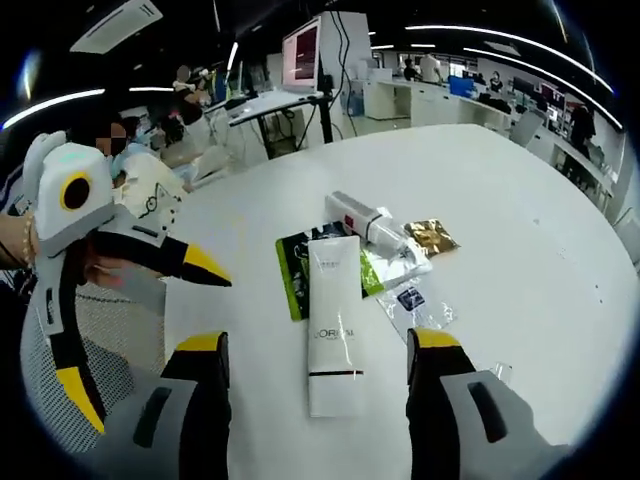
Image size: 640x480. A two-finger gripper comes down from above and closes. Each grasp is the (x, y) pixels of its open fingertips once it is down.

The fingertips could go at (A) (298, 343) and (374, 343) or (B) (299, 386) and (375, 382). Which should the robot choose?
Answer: A

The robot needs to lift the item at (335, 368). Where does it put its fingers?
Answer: [[299, 316], [373, 311]]

